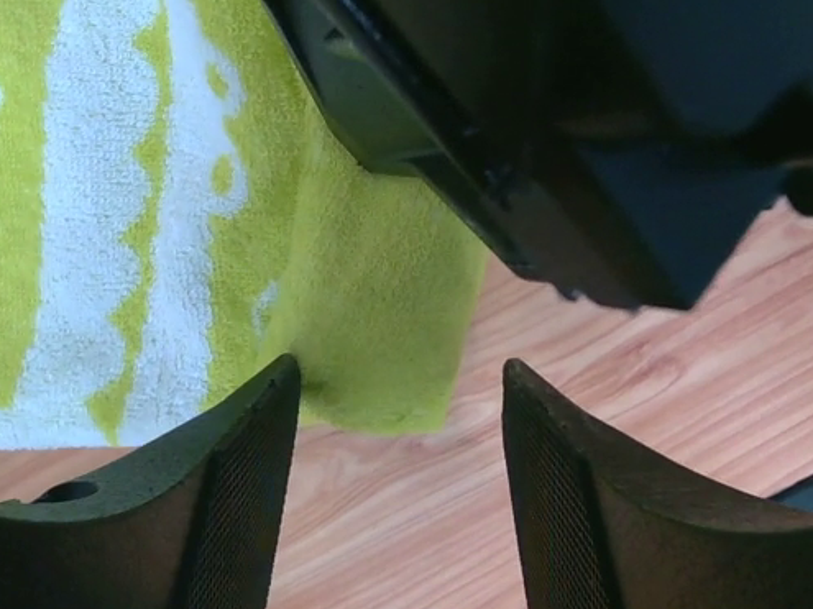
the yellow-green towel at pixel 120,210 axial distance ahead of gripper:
3 cm.
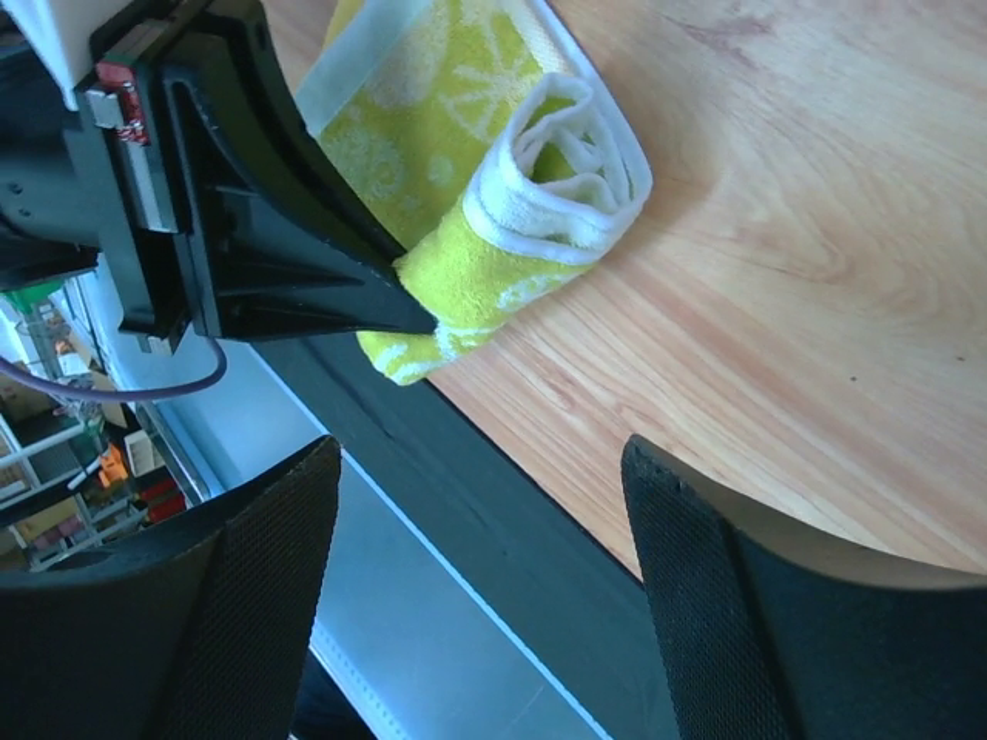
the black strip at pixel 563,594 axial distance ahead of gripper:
3 cm.
